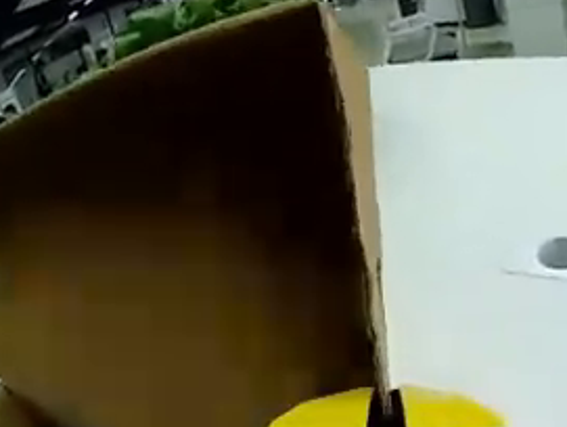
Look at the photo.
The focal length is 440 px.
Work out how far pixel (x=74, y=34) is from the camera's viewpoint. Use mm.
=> 5188 millimetres
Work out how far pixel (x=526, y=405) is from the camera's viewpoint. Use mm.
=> 209 millimetres
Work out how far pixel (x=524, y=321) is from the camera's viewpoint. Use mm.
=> 260 millimetres
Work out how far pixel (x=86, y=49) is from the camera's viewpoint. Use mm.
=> 5306 millimetres
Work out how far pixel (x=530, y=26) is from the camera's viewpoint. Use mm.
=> 2391 millimetres
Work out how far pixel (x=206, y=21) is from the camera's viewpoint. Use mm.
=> 478 millimetres
